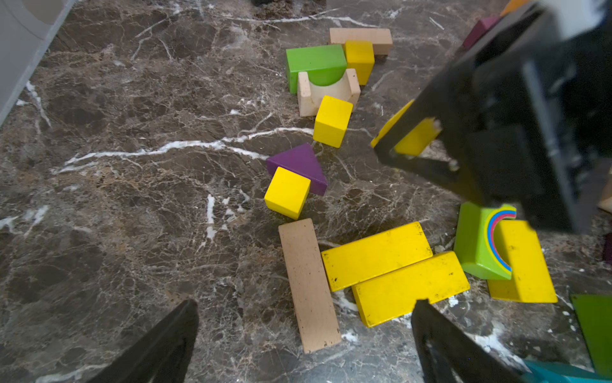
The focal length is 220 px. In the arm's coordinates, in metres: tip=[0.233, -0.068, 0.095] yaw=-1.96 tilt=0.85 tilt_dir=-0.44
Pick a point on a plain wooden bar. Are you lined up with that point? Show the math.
Plain wooden bar: at (308, 284)
Going straight down, the gripper lands at: (297, 298)
Error right in the image ≈ 0.008 m
Error up in the image ≈ 0.009 m
Image right, in the arm's axes = (cos(yaw), sin(yaw)) = (cos(-1.96), sin(-1.96)) = (-0.379, -0.925)
Image up, in the arm's axes = (-sin(yaw), cos(yaw)) = (0.925, -0.379)
Move = error right · image right + error up · image up = 0.008 · (-0.379, -0.925) + 0.009 · (0.925, -0.379) = (0.005, -0.011) m
New position = tip + move = (0.233, -0.068) + (0.005, -0.011) = (0.238, -0.079) m
Distance to move = √(0.005² + (-0.011)²) = 0.012 m
Lined up (within 0.02 m)? 0.012 < 0.02, so yes
